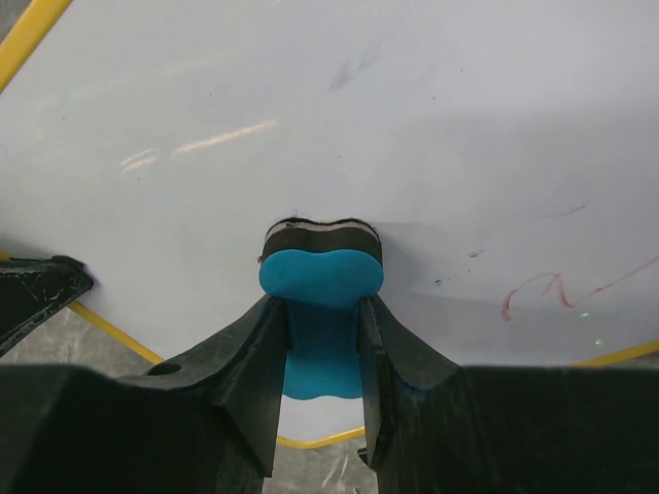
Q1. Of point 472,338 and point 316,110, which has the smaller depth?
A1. point 316,110

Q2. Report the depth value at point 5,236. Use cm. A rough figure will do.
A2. 15 centimetres

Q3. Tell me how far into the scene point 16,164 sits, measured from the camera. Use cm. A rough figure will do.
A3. 13 centimetres

